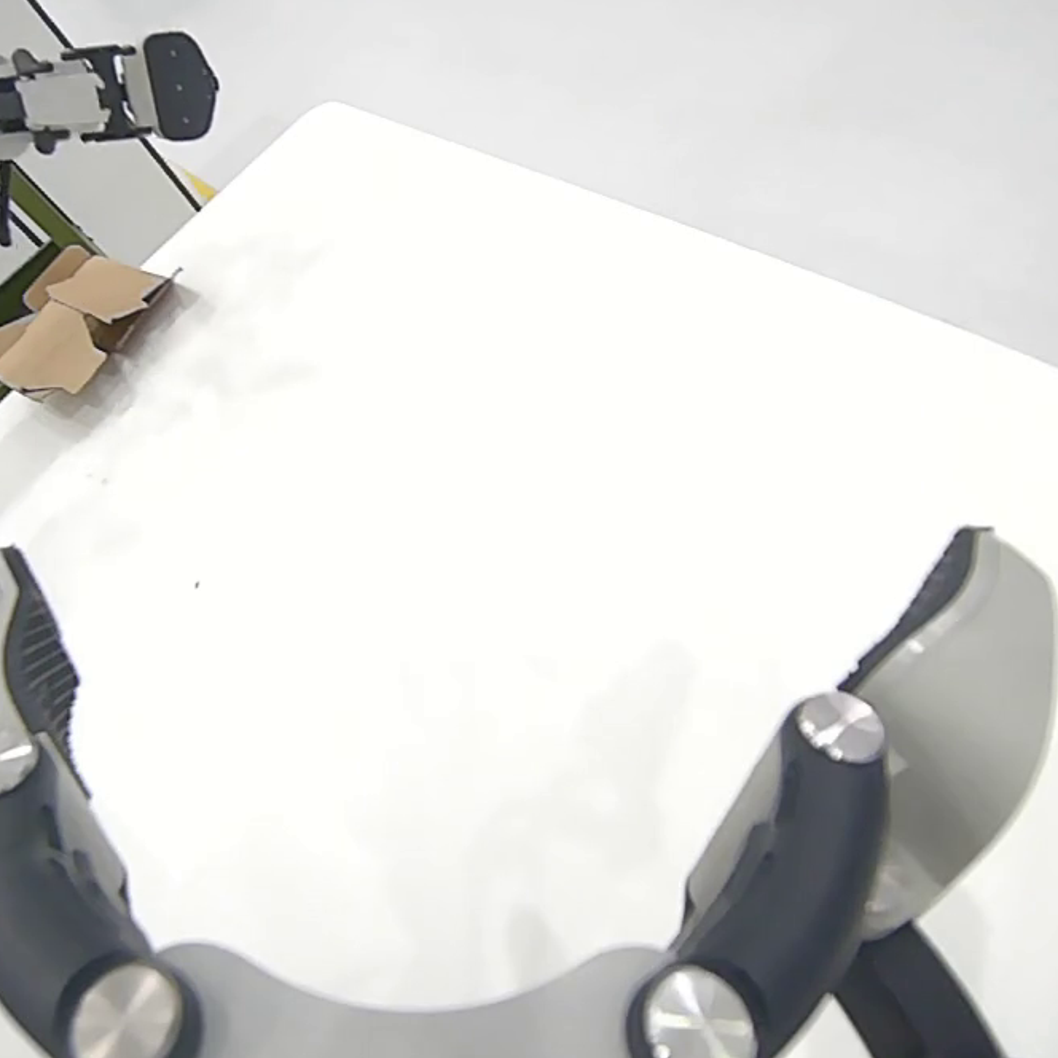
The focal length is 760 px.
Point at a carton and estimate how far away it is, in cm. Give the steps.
Position in the image: (88, 301)
Opposite edges: (9, 384), (125, 266)
Apparent span = √((125 − 9)² + (384 − 266)²) = 165 px
Physical span ≈ 13.0 cm
Distance from the camera = focal length × physical span / apparent span = 760 × 13.0 / 165 = 59.9 cm
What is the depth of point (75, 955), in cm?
6.3
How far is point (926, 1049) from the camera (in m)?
0.067
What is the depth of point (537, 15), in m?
1.948
